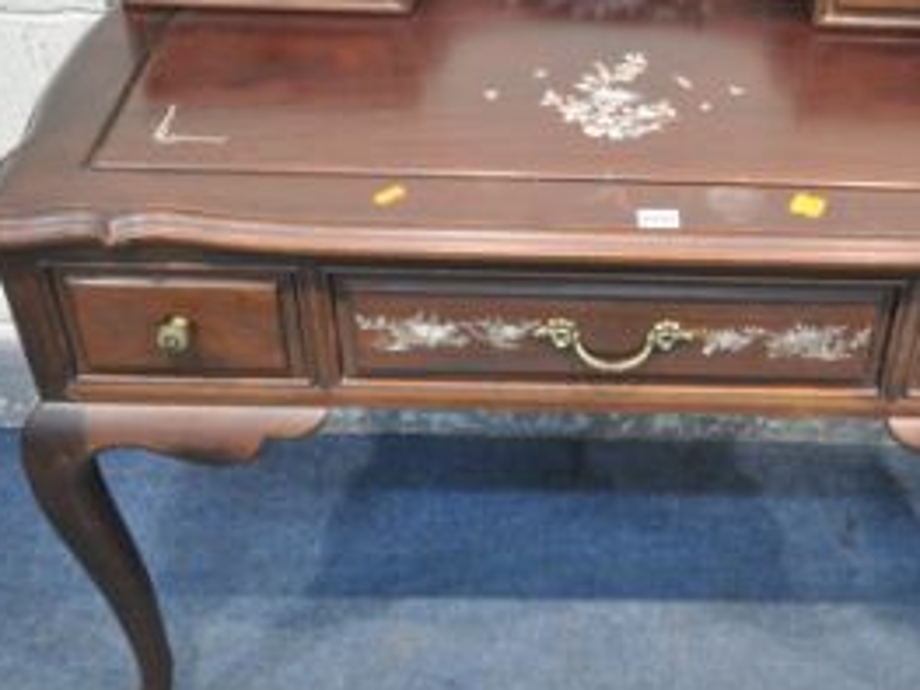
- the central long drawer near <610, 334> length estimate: 0.5 metres.
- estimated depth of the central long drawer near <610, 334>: 1.6 metres.
